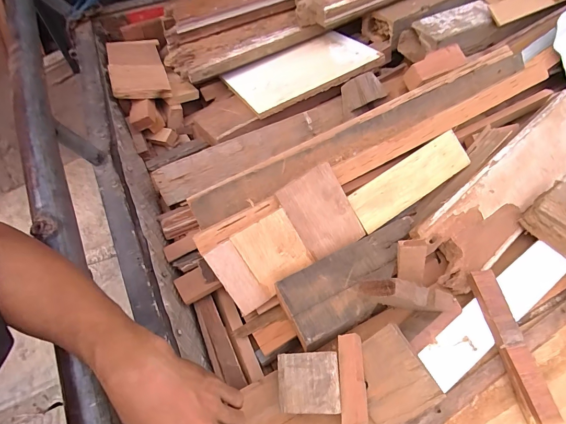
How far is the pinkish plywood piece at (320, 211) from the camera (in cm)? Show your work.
Edges: (300, 177), (338, 250)
True size ≈ 13.7 cm
Size in the image = √((338 - 300)² + (250 - 177)²) = 82 px
Focal length ≈ 330 px
Depth = focal length × true size / size in the image = 330 × 13.7 / 82 = 55.1 cm
